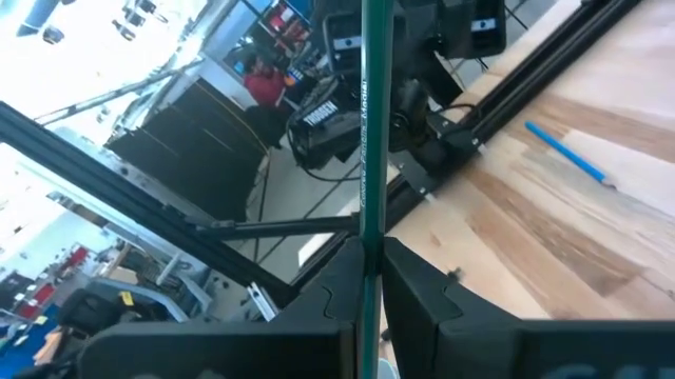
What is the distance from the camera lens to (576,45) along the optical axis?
1.612 ft

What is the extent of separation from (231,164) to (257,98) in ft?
2.962

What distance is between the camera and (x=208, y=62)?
419.6 centimetres

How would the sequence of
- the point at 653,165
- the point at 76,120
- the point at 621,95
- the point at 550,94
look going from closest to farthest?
the point at 653,165 < the point at 621,95 < the point at 550,94 < the point at 76,120

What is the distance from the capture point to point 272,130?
4468 mm

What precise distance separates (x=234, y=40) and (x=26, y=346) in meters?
3.548

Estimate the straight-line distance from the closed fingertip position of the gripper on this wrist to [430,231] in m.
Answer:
0.410

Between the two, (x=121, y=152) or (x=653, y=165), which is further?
(x=121, y=152)

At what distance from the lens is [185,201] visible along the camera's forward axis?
3.830 meters

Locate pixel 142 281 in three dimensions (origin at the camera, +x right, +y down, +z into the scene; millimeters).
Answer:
(-1376, 634, 2396)

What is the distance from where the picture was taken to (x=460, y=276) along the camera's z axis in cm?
41.0

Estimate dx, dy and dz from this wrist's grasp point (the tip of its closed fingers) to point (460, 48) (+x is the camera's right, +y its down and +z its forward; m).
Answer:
(0.102, -0.150, 0.204)

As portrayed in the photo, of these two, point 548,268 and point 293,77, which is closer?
point 548,268

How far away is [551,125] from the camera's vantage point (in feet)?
1.478

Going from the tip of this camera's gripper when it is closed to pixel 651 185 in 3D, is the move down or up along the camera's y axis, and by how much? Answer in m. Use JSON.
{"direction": "up", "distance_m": 0.024}

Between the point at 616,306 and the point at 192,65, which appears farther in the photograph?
the point at 192,65

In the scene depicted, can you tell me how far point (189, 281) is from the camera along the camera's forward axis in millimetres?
2258

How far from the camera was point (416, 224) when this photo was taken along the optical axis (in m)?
0.531

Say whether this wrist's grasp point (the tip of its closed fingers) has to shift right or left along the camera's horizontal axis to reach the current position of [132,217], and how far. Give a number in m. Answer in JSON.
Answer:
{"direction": "left", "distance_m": 0.310}

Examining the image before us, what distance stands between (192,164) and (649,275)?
13.997ft

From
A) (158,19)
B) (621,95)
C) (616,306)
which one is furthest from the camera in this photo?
(158,19)

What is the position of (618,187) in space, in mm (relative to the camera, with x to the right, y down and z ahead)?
(277, -4, 335)

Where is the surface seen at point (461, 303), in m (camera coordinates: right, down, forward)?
(0.023, 0.021, 0.064)

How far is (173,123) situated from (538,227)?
4.311 metres

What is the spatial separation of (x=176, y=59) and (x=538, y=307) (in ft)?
15.122

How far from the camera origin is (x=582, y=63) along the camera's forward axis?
1.574 feet

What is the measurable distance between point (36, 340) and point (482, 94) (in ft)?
11.635
